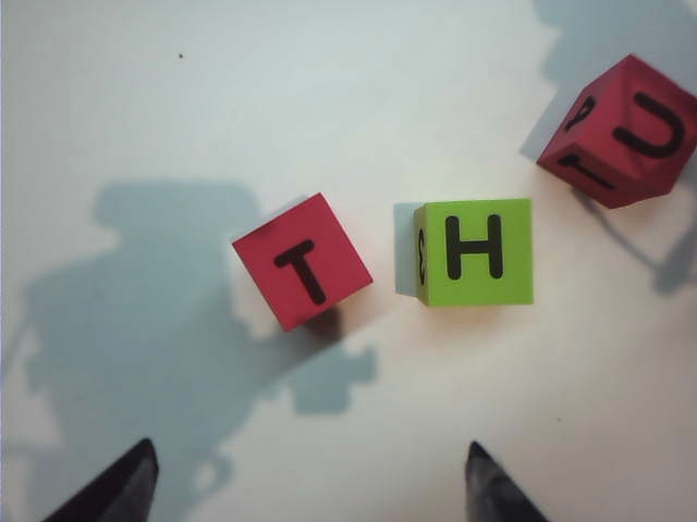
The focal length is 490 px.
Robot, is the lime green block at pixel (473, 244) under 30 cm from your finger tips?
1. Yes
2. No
1. Yes
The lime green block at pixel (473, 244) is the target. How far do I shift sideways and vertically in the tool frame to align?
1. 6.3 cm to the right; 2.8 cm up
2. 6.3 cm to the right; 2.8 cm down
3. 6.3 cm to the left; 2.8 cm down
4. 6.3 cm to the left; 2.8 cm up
2. 6.3 cm to the right; 2.8 cm down
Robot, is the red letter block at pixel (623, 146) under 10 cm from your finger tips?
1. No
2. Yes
1. No
